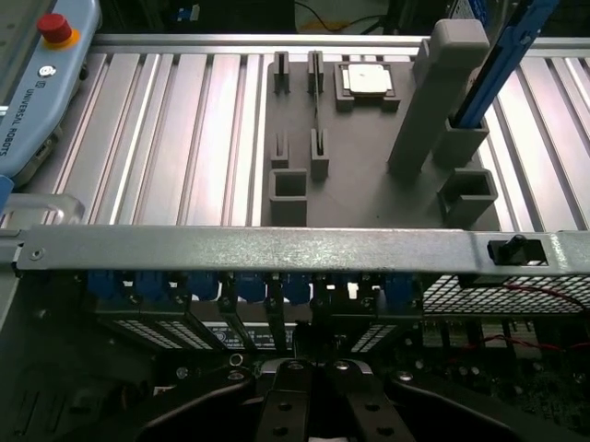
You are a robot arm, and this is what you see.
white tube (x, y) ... No white tube visible
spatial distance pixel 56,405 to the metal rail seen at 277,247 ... 11.3cm
